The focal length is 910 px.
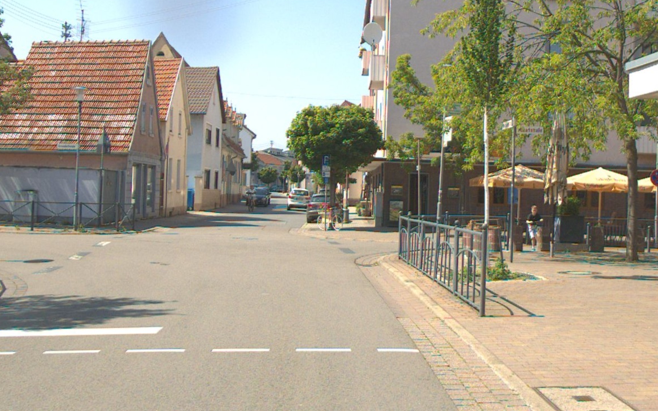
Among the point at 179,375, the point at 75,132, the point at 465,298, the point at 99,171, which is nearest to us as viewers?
the point at 179,375

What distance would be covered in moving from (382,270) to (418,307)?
688cm

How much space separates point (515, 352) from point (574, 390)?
4.94ft

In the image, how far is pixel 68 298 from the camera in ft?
44.0

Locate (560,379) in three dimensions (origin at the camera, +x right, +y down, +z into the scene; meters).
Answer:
(1.81, 1.29, 7.12)

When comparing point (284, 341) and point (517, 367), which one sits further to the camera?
point (284, 341)

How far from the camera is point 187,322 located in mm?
10429

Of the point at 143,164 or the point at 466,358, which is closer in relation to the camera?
the point at 466,358

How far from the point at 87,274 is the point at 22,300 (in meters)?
4.07

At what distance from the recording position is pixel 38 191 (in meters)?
33.9

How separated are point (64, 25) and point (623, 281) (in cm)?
5426

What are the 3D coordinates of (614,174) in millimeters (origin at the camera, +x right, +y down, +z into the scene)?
(10715, -1112, 34032)

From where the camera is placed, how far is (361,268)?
18803 millimetres

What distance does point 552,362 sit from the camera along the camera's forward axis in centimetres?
780

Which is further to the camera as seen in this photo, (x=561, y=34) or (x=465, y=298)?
(x=561, y=34)

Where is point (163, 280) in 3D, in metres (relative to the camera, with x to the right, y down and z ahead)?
(-2.86, 1.24, 15.90)

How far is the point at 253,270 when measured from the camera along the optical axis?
57.9 feet

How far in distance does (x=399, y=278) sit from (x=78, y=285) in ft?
18.0

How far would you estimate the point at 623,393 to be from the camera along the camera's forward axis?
21.5 ft

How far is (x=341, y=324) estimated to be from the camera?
10110 mm

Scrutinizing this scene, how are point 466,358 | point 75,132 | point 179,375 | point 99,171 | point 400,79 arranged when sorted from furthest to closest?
point 75,132
point 400,79
point 99,171
point 466,358
point 179,375

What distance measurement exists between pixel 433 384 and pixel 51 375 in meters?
2.98

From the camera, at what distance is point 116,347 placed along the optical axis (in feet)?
28.2
